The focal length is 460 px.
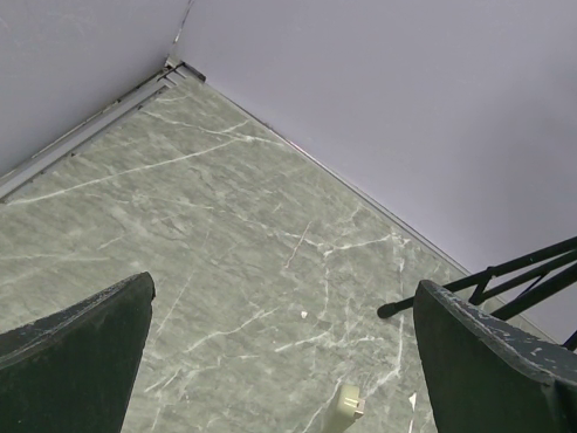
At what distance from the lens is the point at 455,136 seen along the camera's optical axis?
0.684m

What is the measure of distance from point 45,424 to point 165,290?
405 mm

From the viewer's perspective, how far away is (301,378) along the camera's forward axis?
50.0 centimetres

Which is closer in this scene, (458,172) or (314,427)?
(314,427)

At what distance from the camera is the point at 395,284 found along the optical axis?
26.77 inches

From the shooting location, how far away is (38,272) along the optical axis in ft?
1.404

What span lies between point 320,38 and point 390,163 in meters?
0.222

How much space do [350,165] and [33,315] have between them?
20.56 inches

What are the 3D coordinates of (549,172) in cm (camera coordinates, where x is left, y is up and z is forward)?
(-38.7, 6.5, 66.7)

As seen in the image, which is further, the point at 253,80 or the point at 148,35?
the point at 253,80

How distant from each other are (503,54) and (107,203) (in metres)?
0.530

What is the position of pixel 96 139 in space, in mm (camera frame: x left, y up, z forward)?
(232, 92, 561)

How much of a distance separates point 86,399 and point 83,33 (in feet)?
1.520

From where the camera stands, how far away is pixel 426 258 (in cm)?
76.3

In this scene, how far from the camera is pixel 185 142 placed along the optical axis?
0.636 metres

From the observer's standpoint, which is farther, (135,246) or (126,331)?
(135,246)

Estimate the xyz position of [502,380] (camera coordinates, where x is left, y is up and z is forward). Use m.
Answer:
(-0.040, -0.030, 0.082)

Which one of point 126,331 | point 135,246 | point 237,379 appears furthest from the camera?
point 135,246

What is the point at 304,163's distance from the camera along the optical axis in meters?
0.749

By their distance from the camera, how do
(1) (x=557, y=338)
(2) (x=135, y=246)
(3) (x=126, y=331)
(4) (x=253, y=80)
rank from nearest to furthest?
1. (3) (x=126, y=331)
2. (2) (x=135, y=246)
3. (4) (x=253, y=80)
4. (1) (x=557, y=338)

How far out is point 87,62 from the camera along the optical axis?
515 millimetres

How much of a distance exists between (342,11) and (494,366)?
631 mm

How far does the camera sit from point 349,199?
0.749 m
